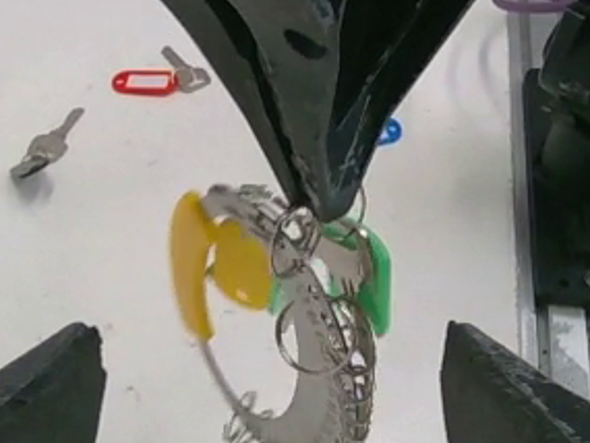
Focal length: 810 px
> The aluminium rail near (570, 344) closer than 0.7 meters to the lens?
yes
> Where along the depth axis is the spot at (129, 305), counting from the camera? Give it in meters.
It's 0.475 meters away.
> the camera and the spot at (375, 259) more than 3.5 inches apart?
yes
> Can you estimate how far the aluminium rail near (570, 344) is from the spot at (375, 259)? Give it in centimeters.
Estimated: 29.5 centimeters.
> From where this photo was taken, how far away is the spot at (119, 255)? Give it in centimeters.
49.7 centimeters.
